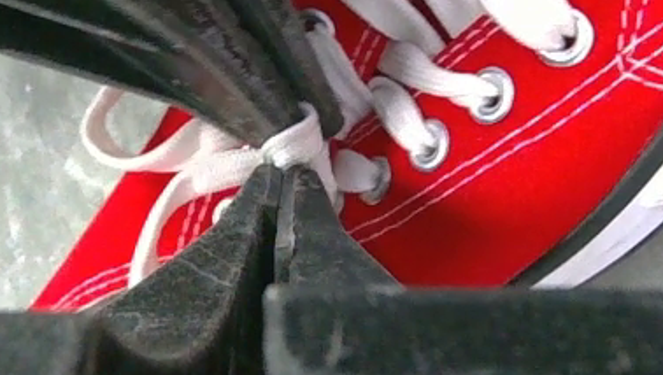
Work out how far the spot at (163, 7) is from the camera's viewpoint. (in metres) approx. 0.111 metres
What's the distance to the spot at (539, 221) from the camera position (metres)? approx. 0.131 metres
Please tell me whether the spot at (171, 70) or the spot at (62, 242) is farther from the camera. the spot at (62, 242)
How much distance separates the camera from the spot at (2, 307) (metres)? approx. 0.280 metres
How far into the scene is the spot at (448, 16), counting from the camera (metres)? approx. 0.137 metres
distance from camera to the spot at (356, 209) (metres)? approx. 0.147 metres
